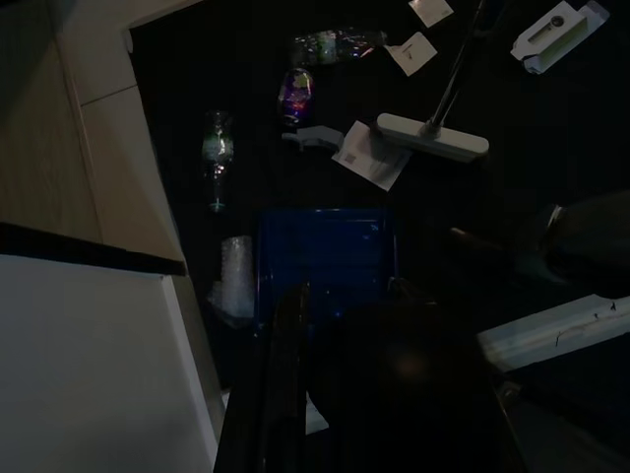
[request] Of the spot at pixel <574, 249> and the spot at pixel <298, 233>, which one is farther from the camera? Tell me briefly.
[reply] The spot at pixel <298, 233> is deeper.
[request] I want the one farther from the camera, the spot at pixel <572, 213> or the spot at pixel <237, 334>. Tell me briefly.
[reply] Probably the spot at pixel <237, 334>.
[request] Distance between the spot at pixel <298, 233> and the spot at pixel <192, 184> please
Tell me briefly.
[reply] It comes to 22.4 cm.
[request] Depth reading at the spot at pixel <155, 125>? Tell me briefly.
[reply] 78.2 cm, roughly.
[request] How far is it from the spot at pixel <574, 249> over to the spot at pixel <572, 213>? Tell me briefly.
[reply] Roughly 3.9 cm in a straight line.
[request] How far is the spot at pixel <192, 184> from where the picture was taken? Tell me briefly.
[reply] It's 75.0 cm away.
